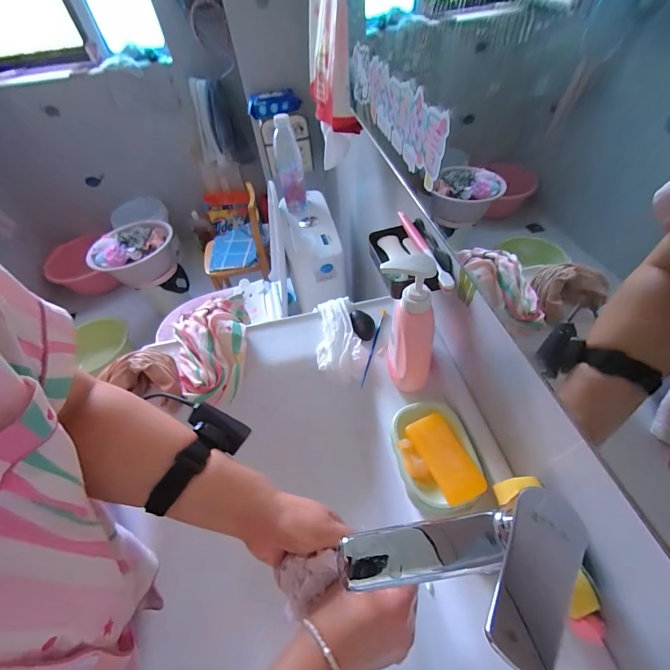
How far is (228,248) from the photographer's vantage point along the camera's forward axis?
1679mm

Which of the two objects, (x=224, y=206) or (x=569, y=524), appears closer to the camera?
(x=569, y=524)

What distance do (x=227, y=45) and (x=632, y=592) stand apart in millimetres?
1894

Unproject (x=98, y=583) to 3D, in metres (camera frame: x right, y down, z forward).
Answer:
(-0.178, 0.188, 0.241)

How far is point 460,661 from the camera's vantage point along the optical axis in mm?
360

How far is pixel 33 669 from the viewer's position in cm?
18.8

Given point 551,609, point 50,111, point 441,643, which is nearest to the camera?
point 551,609

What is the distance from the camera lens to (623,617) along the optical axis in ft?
0.903

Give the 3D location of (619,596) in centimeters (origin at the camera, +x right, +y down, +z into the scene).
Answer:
(24.7, 22.8, 27.8)

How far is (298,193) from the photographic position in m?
0.963

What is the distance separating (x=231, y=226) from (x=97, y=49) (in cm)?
102.4

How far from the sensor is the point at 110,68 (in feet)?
5.459

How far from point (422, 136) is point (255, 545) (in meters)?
0.375

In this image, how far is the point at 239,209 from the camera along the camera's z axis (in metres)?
2.111

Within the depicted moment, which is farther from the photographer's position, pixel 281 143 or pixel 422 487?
pixel 281 143

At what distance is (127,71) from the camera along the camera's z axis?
1.667m

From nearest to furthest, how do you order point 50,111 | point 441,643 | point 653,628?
point 653,628, point 441,643, point 50,111

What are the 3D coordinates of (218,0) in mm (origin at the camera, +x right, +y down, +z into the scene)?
(-436, -1253, 1197)

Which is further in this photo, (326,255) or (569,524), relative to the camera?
(326,255)

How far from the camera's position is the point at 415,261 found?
0.353 metres

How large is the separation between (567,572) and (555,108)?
7.868 ft

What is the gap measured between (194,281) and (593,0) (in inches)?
90.00

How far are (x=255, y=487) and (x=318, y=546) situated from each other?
0.275ft
